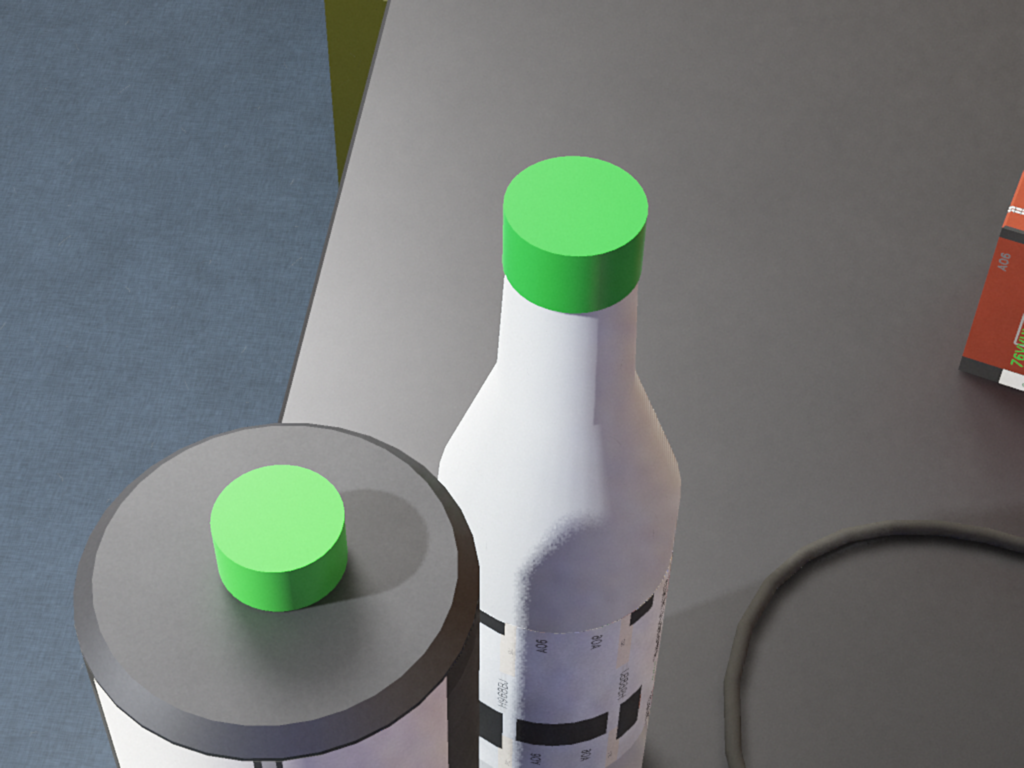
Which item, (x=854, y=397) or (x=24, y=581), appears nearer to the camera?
(x=854, y=397)

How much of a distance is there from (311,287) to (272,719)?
60.10 inches

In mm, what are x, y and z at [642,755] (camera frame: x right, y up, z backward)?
(39, -110, -530)

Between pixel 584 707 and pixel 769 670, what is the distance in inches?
4.62

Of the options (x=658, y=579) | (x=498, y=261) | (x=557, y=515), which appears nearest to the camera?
(x=557, y=515)

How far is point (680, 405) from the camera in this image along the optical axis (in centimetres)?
64.0

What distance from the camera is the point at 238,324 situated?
1.780 metres

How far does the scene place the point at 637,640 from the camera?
0.459m

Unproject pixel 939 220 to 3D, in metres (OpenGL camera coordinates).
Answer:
(0.168, 0.064, -0.704)

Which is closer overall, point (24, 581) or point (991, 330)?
point (991, 330)

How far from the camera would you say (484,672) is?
466 millimetres

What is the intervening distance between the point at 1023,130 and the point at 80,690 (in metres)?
1.022

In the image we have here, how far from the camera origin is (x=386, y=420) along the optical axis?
2.077 ft

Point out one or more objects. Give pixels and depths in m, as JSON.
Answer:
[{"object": "bottle", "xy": [567, 481], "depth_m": 0.409}]

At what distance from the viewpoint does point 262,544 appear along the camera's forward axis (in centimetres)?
31.3

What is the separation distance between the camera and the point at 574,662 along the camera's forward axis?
1.480 feet

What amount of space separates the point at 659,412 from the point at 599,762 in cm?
17.2

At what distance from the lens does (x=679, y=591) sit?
58.8 cm
